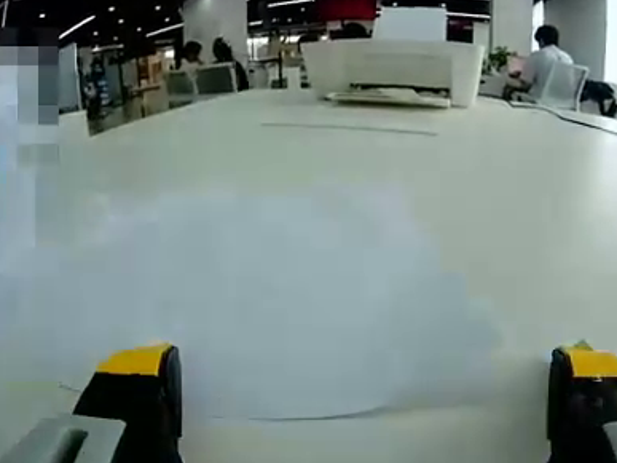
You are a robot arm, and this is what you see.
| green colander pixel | not in frame |
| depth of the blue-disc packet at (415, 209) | can't see any blue-disc packet |
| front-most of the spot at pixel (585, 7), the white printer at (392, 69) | the white printer at (392, 69) |
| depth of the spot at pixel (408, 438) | 8.8 cm |
